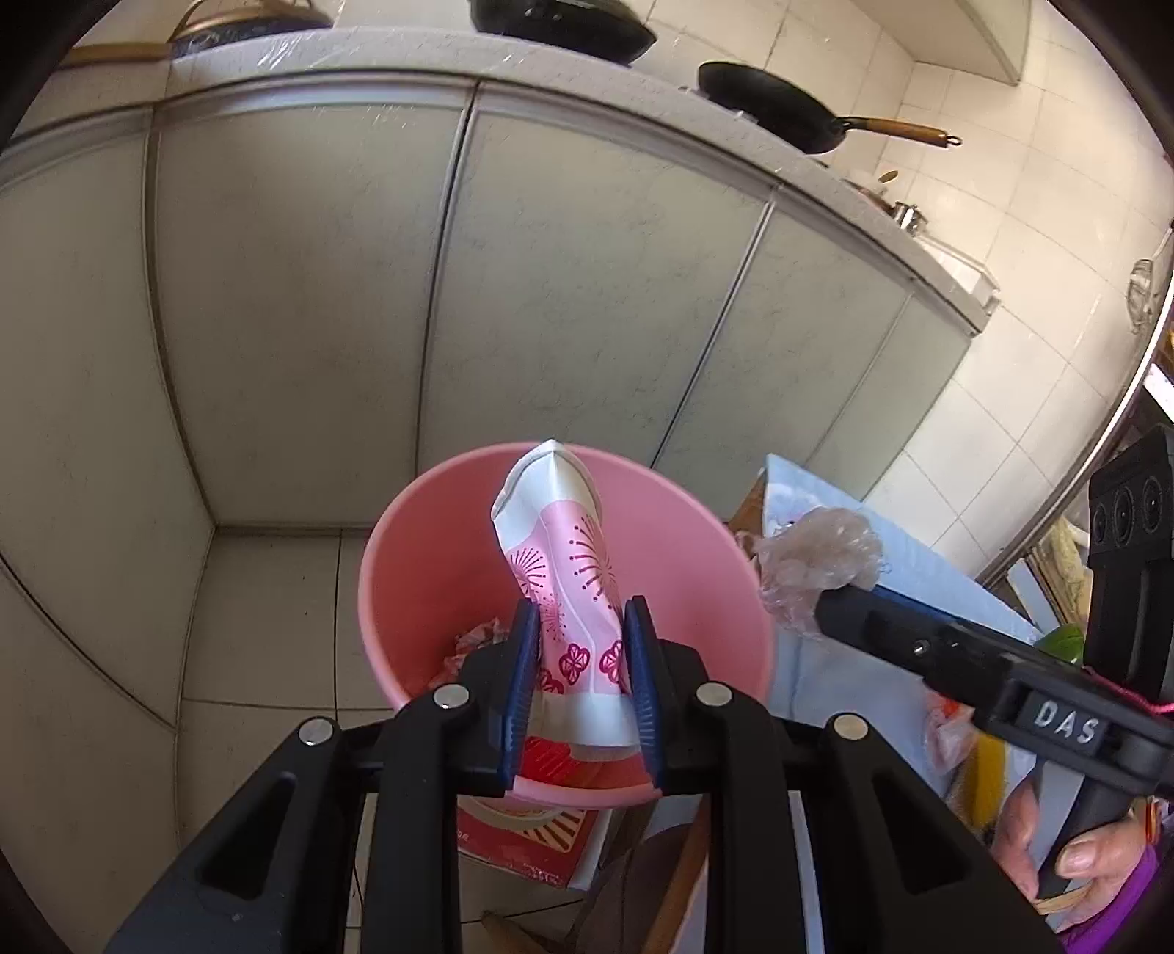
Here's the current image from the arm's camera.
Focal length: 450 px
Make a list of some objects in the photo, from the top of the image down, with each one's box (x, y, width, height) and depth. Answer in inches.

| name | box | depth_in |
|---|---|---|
| pink plastic bucket | [358, 443, 418, 366] | 11.2 |
| light blue cloth | [763, 455, 277, 338] | 9.2 |
| red cardboard box | [456, 807, 143, 81] | 11.8 |

